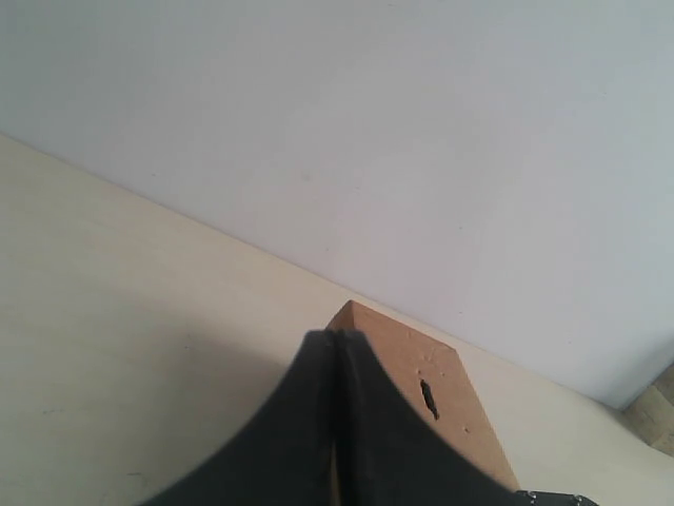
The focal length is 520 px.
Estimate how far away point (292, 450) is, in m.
0.070
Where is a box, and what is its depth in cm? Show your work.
Pixel: (463, 423)
Edges: (351, 300), (500, 443)
Span in pixels = √((500 − 351)² + (443 − 300)²) = 207 px
True span ≈ 17.5 cm
Depth = focal length × true span / span in pixels = 520 × 17.5 / 207 = 44.0 cm
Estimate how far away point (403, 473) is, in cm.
6.5
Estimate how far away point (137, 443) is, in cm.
37.3
